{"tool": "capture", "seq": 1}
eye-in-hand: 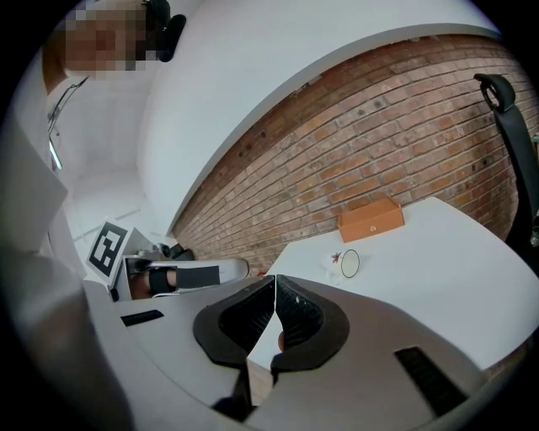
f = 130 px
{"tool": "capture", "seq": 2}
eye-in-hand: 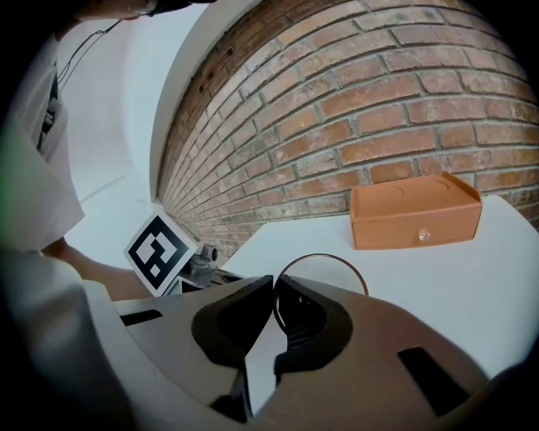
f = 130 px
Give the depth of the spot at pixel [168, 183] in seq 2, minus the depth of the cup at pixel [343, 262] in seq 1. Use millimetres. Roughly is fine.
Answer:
767 millimeters
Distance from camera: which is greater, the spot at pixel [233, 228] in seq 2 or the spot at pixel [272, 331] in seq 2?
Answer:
the spot at pixel [233, 228] in seq 2
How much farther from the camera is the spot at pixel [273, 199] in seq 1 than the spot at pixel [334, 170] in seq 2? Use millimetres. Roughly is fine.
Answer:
434 millimeters
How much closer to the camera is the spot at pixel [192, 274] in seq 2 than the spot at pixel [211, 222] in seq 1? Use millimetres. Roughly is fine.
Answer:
1055 millimeters
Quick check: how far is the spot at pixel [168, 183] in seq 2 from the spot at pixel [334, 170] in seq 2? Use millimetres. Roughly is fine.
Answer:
1470 millimeters
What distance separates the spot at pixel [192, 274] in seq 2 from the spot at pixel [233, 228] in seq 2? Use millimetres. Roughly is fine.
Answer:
650 millimeters
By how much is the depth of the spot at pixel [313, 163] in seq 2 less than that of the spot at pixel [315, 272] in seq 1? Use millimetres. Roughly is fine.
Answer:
101 millimeters
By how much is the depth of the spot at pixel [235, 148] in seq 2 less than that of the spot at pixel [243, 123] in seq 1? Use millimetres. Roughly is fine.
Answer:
102 millimeters
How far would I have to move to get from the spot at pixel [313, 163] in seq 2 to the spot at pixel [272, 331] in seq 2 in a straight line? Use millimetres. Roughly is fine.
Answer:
368 millimeters
